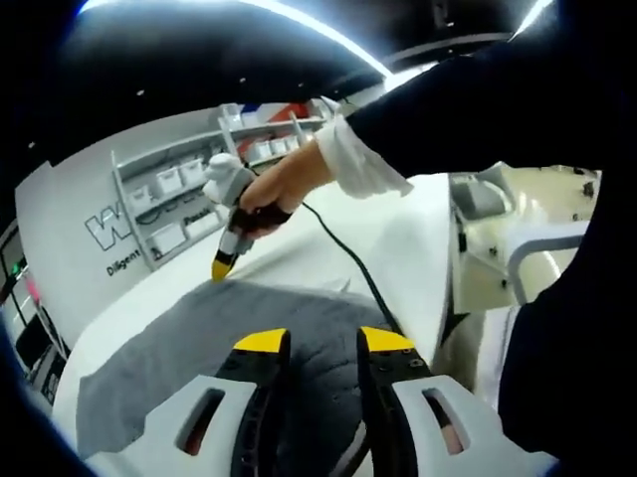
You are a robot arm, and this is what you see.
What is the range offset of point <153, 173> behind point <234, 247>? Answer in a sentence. Point <153, 173> sits deeper in the scene than point <234, 247>, by 1.680 m.
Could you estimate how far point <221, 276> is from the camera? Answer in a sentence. The z-distance from the camera to point <221, 276> is 0.330 m.
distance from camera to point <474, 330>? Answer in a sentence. Measured from the camera, point <474, 330> is 0.189 m away.
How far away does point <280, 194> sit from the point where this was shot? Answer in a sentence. In camera coordinates, point <280, 194> has a depth of 0.289 m.
